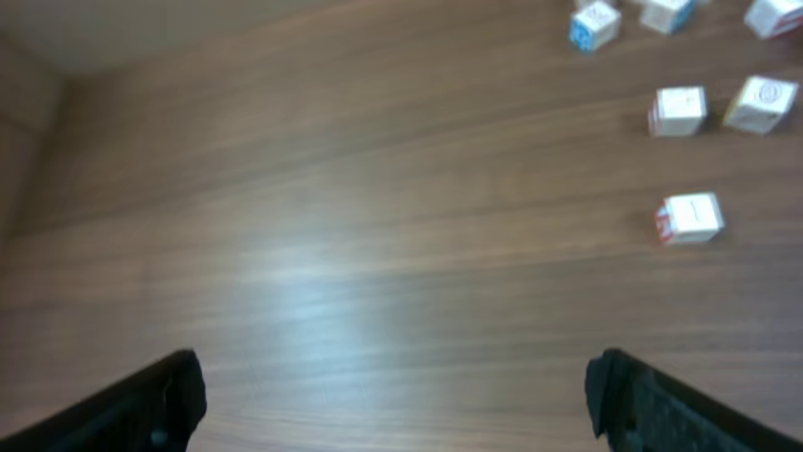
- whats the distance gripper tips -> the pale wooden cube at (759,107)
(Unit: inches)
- Approximately 15.3 in.
